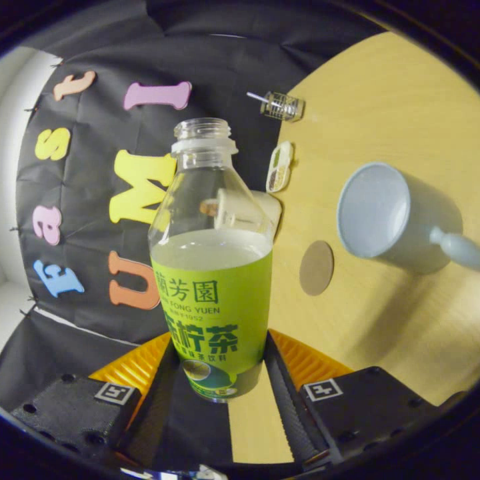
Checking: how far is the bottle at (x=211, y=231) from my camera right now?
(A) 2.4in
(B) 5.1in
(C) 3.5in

C

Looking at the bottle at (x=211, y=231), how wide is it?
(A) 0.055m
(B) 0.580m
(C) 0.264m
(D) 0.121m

A

